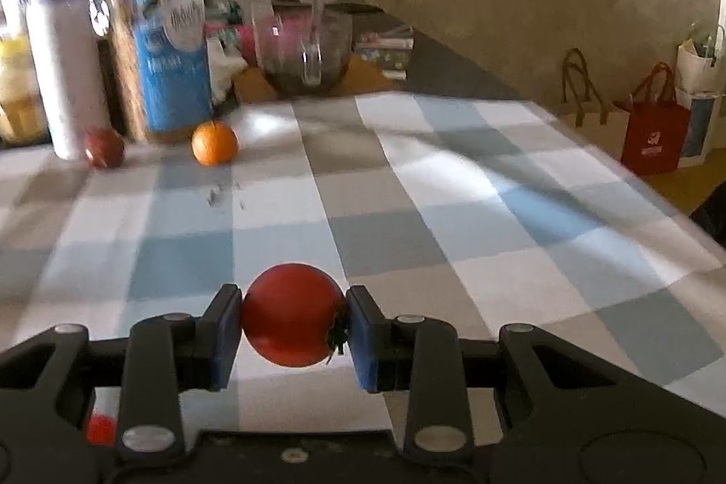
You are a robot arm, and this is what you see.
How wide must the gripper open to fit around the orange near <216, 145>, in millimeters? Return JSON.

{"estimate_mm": 38}

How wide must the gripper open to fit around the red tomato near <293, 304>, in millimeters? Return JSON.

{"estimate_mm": 25}

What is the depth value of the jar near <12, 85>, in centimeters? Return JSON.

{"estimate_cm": 46}

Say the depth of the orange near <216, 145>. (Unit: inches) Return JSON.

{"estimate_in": 16}

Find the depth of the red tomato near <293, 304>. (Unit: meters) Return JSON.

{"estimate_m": 0.13}

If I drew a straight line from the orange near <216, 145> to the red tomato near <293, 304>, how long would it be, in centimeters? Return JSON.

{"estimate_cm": 29}

